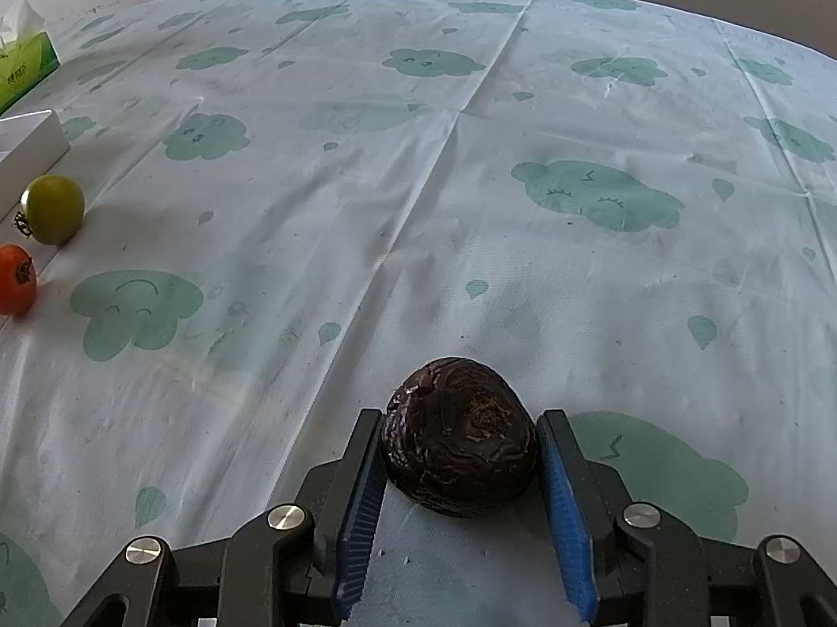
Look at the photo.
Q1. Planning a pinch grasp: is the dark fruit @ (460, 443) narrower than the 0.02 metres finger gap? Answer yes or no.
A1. No.

